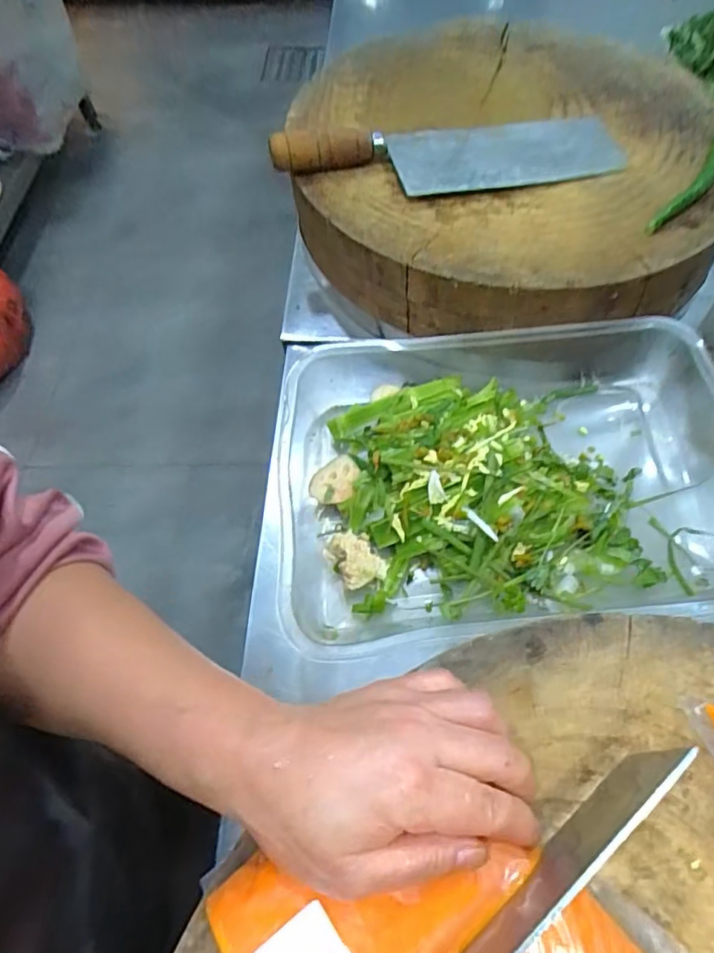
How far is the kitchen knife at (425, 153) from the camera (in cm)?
51.9
